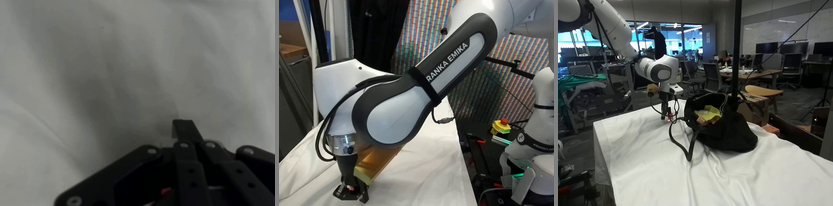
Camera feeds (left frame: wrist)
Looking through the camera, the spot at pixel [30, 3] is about 16 cm away.
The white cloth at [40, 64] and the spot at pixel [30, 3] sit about 4 cm from each other.
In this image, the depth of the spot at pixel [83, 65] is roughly 17 cm.
